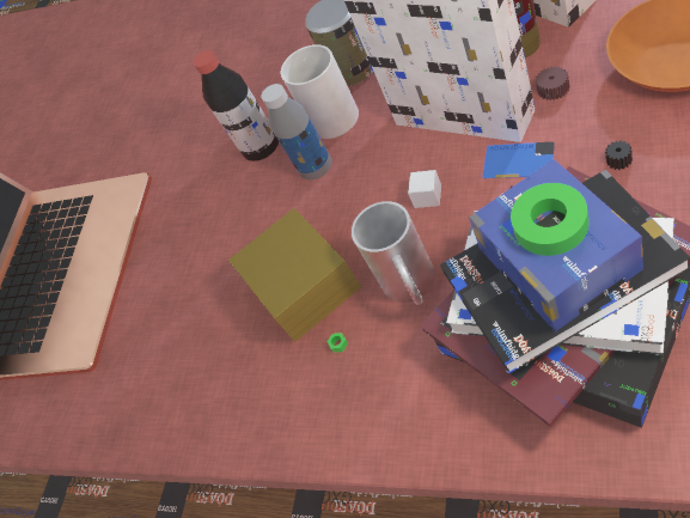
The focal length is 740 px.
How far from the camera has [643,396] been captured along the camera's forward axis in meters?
0.665

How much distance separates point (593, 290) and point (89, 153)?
88.4 centimetres

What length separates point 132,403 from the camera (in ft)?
3.025

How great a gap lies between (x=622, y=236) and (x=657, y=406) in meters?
0.182

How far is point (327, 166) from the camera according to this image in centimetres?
102.0

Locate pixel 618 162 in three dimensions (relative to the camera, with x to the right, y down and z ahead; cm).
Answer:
(31.9, -11.3, 84.9)

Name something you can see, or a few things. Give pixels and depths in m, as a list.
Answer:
- can (339, 38): 1.032 m
- box (295, 274): 0.865 m
- gear (553, 83): 0.944 m
- block (425, 189): 0.904 m

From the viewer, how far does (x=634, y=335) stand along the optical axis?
2.181 feet

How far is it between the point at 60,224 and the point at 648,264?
846 millimetres

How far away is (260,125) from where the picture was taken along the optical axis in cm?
104.6

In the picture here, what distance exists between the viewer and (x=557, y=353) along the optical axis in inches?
27.77

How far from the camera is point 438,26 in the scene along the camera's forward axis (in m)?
0.829

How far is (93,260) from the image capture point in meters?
1.070

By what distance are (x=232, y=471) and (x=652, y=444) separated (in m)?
0.437

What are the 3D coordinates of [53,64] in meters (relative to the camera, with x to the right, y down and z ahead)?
(-0.547, -0.367, 1.428)
